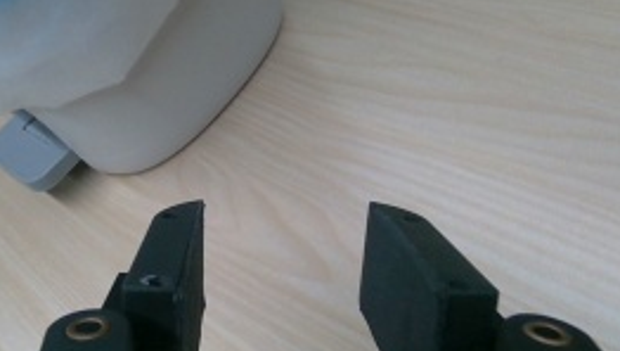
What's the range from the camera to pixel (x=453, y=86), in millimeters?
293mm
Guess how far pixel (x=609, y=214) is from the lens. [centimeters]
23.6cm
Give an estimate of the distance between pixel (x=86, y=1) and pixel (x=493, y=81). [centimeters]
20.5cm
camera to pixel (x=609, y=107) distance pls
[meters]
0.266m
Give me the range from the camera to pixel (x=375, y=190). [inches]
10.4in
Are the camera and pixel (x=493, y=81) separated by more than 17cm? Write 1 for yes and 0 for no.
1
